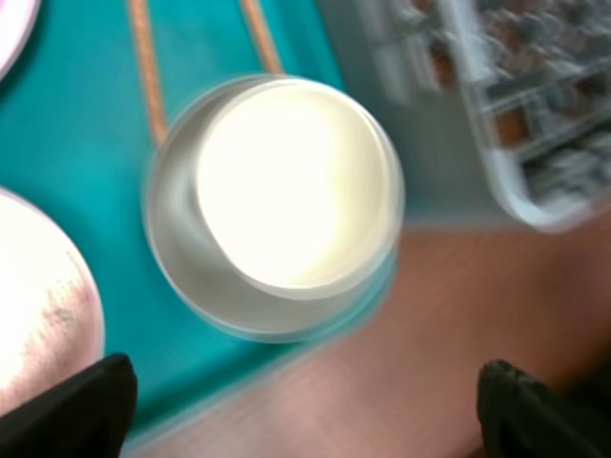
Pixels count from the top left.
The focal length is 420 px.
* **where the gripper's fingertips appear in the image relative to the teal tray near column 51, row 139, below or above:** Below.
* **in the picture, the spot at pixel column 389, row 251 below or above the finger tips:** Above.
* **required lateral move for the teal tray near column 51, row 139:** Left.
